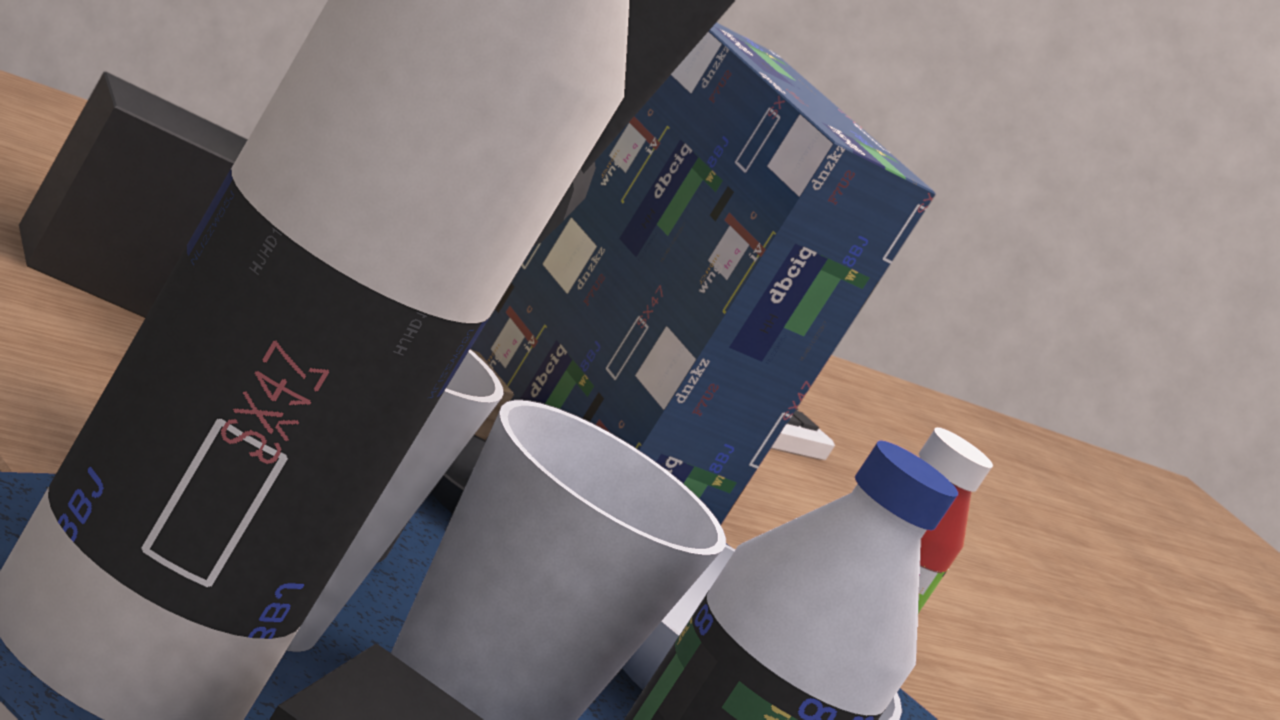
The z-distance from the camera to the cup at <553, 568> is 86 centimetres.
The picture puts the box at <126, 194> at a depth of 108 centimetres.
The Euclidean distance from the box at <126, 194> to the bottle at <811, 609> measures 41 centimetres.
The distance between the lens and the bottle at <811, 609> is 81 centimetres.
